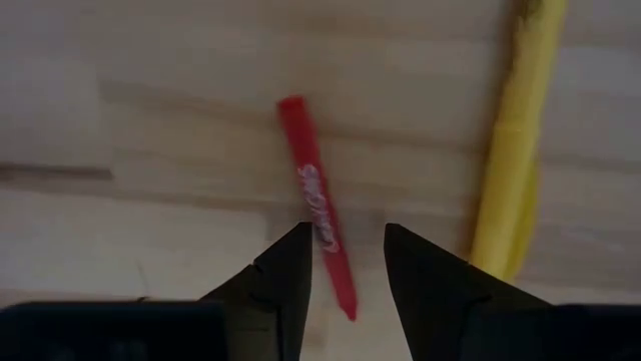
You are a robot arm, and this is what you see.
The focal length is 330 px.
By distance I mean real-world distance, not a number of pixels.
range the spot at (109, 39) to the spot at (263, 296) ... 3.3 in.
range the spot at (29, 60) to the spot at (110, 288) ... 3.3 in.
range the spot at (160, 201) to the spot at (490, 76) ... 4.5 in.
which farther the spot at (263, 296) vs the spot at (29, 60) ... The spot at (29, 60).
